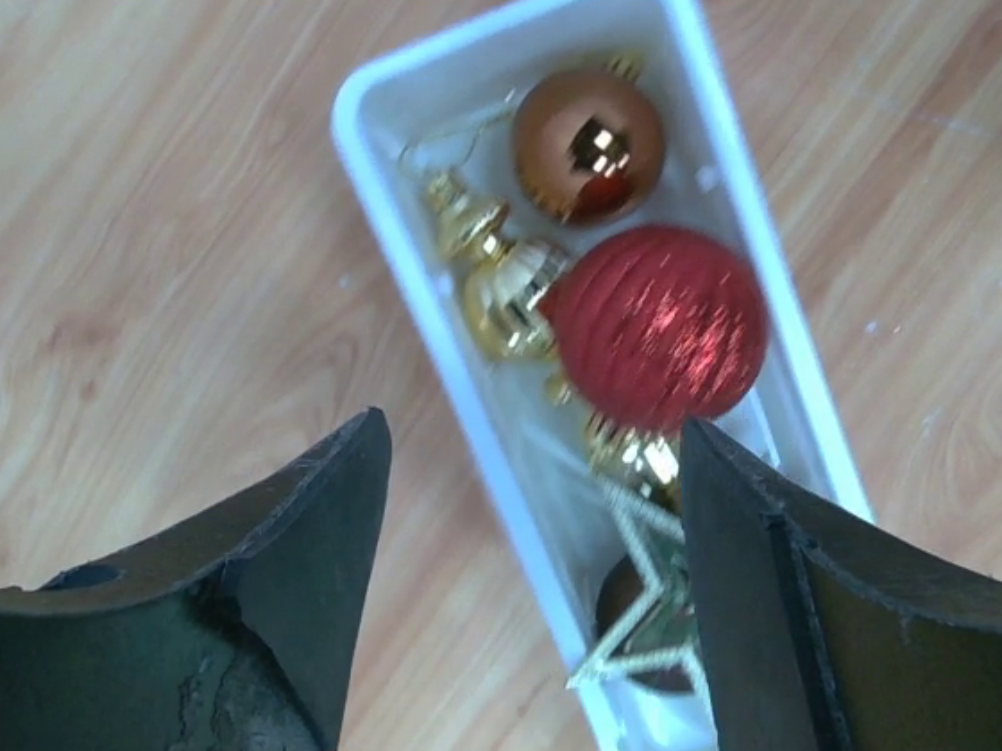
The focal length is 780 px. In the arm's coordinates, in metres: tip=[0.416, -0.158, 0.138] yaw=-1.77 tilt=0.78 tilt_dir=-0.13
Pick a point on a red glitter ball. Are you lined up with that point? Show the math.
Red glitter ball: at (653, 308)
Going straight down, the gripper lands at: (549, 365)
Offset right in the picture ~ 0.027 m
Offset up in the picture ~ 0.021 m
Picture right, in the arm's axes = (cos(yaw), sin(yaw)) = (cos(-1.77), sin(-1.77)) = (-0.198, -0.980)
Picture up, in the arm's axes = (-sin(yaw), cos(yaw)) = (0.980, -0.198)
Move = offset right * picture right + offset up * picture up = 0.027 * (-0.198, -0.980) + 0.021 * (0.980, -0.198) = (0.015, -0.031) m
Target = tip + move = (0.416, -0.158) + (0.015, -0.031) = (0.431, -0.189) m
Length of the move = sqrt(0.015**2 + (-0.031)**2) = 0.034 m
Lined up (within 0.02 m)? 0.034 >= 0.02, so no
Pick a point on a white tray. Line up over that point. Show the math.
White tray: at (621, 8)
Going straight down, the gripper lands at: (549, 365)
Offset right in the picture ~ 0.018 m
Offset up in the picture ~ 0.099 m
Picture right, in the arm's axes = (cos(yaw), sin(yaw)) = (cos(-1.77), sin(-1.77)) = (-0.198, -0.980)
Picture up, in the arm's axes = (-sin(yaw), cos(yaw)) = (0.980, -0.198)
Move = offset right * picture right + offset up * picture up = 0.018 * (-0.198, -0.980) + 0.099 * (0.980, -0.198) = (0.093, -0.037) m
Target = tip + move = (0.416, -0.158) + (0.093, -0.037) = (0.509, -0.195) m
Length of the move = sqrt(0.093**2 + (-0.037)**2) = 0.100 m
Lined up before moving (within 0.02 m)? 0.100 >= 0.02, so no
